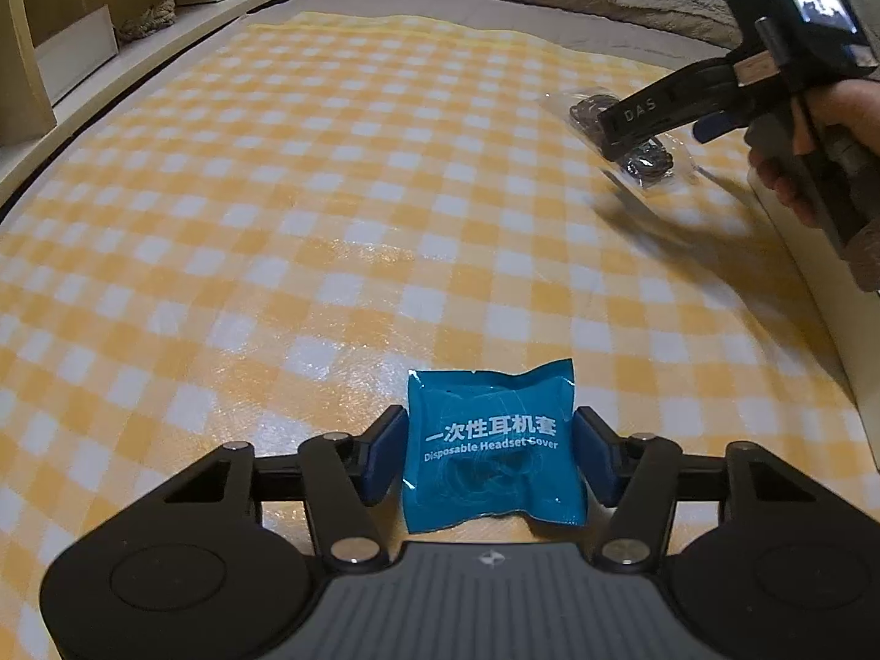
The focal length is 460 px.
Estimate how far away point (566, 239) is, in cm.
25.7
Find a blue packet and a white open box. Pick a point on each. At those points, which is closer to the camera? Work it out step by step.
Blue packet: at (491, 451), depth ≈ 13.1 cm
White open box: at (861, 353), depth ≈ 19.3 cm
Depths: 13.1 < 19.3
Answer: blue packet
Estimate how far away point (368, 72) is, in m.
0.38
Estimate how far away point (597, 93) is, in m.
0.41
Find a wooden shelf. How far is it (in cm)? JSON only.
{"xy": [210, 11], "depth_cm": 45.6}
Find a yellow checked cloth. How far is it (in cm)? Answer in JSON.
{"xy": [320, 204], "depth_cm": 24.1}
